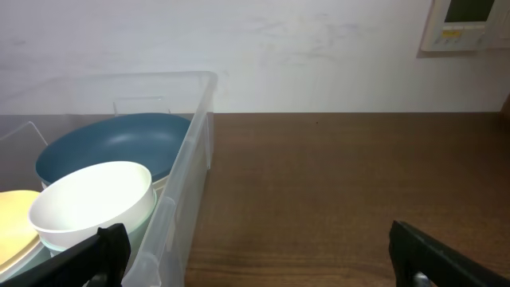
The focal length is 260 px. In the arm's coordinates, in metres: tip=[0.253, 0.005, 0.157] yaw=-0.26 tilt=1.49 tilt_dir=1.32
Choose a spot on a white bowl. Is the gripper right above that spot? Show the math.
White bowl: at (101, 196)
Spot straight below the gripper: below the picture
Error right in the picture ≈ -0.124 m
Error up in the picture ≈ 0.091 m
Picture right, in the arm's axes = (cos(yaw), sin(yaw)) = (cos(-0.26), sin(-0.26)) = (0.966, -0.257)
Picture up, in the arm's axes = (-sin(yaw), cos(yaw)) = (0.257, 0.966)
Move = error right × picture right + error up × picture up = -0.124 × (0.966, -0.257) + 0.091 × (0.257, 0.966) = (-0.096, 0.120) m
Goal = tip + move = (0.253, 0.005) + (-0.096, 0.120) = (0.157, 0.125) m
Distance to move = √((-0.096)² + 0.120²) = 0.154 m
Lined up (within 0.02 m)? 0.154 ≥ 0.02, so no
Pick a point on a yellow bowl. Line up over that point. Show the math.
Yellow bowl: at (18, 234)
Spot straight below the gripper: below the picture
Error right in the picture ≈ -0.210 m
Error up in the picture ≈ 0.089 m
Picture right, in the arm's axes = (cos(yaw), sin(yaw)) = (cos(-0.26), sin(-0.26)) = (0.966, -0.257)
Picture up, in the arm's axes = (-sin(yaw), cos(yaw)) = (0.257, 0.966)
Move = error right × picture right + error up × picture up = -0.210 × (0.966, -0.257) + 0.089 × (0.257, 0.966) = (-0.180, 0.140) m
Goal = tip + move = (0.253, 0.005) + (-0.180, 0.140) = (0.073, 0.145) m
Distance to move = √((-0.180)² + 0.140²) = 0.228 m
Lined up before moving (within 0.02 m)? 0.228 ≥ 0.02, so no
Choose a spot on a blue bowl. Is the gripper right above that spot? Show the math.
Blue bowl: at (139, 138)
Spot straight below the gripper: below the picture
Error right in the picture ≈ -0.195 m
Error up in the picture ≈ 0.310 m
Picture right, in the arm's axes = (cos(yaw), sin(yaw)) = (cos(-0.26), sin(-0.26)) = (0.966, -0.257)
Picture up, in the arm's axes = (-sin(yaw), cos(yaw)) = (0.257, 0.966)
Move = error right × picture right + error up × picture up = -0.195 × (0.966, -0.257) + 0.310 × (0.257, 0.966) = (-0.109, 0.350) m
Goal = tip + move = (0.253, 0.005) + (-0.109, 0.350) = (0.144, 0.355) m
Distance to move = √((-0.109)² + 0.350²) = 0.367 m
Lined up (within 0.02 m)? 0.367 ≥ 0.02, so no
